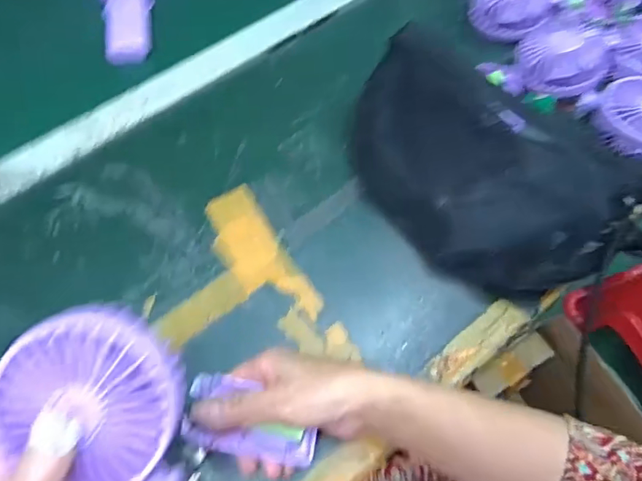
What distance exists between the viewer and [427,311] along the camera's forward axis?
43.6 centimetres

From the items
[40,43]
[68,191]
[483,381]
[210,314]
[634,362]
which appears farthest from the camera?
[634,362]

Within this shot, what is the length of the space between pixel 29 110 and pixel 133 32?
240 mm

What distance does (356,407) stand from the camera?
338 mm

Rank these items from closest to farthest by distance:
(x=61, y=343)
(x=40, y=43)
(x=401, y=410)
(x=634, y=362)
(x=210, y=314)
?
(x=61, y=343)
(x=401, y=410)
(x=210, y=314)
(x=40, y=43)
(x=634, y=362)

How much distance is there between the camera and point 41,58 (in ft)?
2.238

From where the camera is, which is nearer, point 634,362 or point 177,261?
point 177,261

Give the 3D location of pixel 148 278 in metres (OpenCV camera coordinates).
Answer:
(-0.160, 0.035, 0.442)

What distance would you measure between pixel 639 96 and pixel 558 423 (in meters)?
0.355

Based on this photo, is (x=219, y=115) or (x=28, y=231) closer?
(x=28, y=231)

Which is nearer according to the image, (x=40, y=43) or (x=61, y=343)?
(x=61, y=343)

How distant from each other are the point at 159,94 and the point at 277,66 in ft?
0.453

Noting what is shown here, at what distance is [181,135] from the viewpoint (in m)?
0.503

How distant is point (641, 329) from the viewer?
1087mm

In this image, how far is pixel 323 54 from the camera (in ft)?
1.835

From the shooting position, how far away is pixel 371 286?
44.5cm

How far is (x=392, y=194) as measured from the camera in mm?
460

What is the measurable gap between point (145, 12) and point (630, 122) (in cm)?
54.8

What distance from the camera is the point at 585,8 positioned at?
57.1cm

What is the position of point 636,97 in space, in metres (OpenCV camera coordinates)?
(0.324, -0.149, 0.508)

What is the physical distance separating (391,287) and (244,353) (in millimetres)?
142

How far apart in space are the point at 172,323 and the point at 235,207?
127 mm

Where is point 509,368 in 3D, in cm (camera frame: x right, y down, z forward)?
(33.4, 22.5, 90.9)
